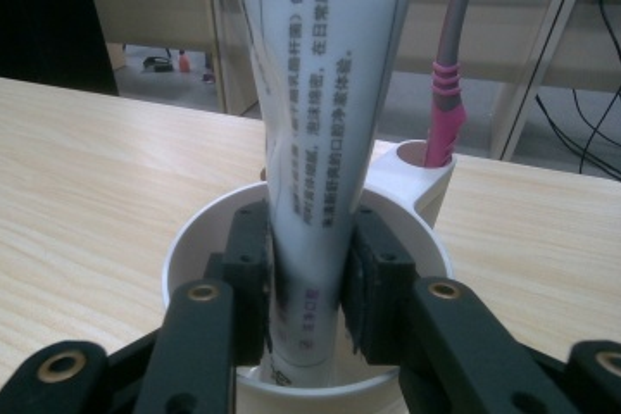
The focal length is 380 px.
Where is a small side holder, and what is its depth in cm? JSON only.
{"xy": [413, 185], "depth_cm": 12.2}
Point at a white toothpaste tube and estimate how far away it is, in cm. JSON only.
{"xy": [323, 40], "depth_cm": 5.5}
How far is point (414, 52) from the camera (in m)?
1.325
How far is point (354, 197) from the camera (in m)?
0.073
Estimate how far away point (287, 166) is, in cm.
7.0
